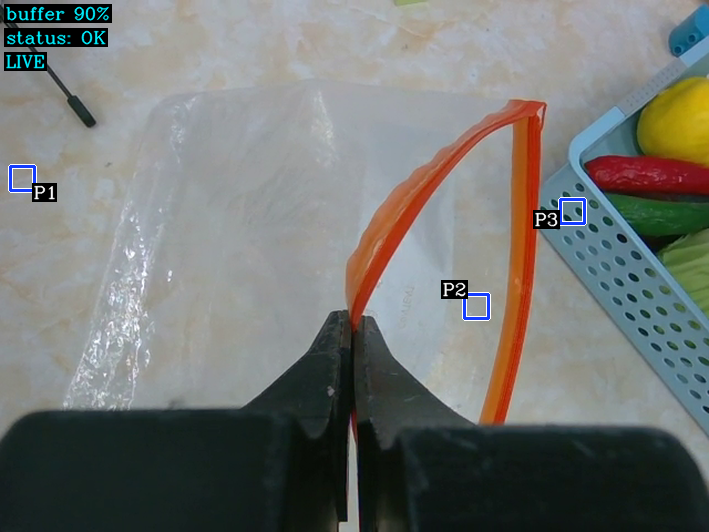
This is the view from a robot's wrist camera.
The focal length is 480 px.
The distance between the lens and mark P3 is 34.6cm.
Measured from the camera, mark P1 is 32.7cm away.
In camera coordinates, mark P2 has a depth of 36.9cm.
